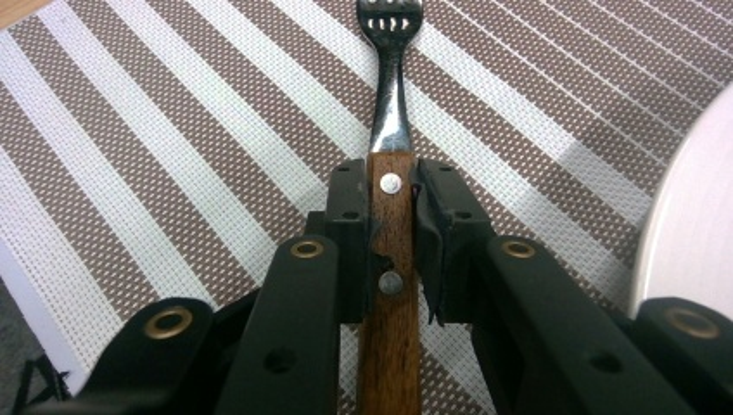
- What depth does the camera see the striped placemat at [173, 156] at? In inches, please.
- 4.7 in.
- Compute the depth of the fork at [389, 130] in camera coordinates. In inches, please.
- 4.1 in.
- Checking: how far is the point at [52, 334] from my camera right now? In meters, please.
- 0.102 m.
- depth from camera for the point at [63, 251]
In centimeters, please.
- 11.0 cm.
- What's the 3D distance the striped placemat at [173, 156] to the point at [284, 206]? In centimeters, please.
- 4.1 cm.
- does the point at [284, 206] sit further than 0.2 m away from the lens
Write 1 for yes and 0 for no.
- 0
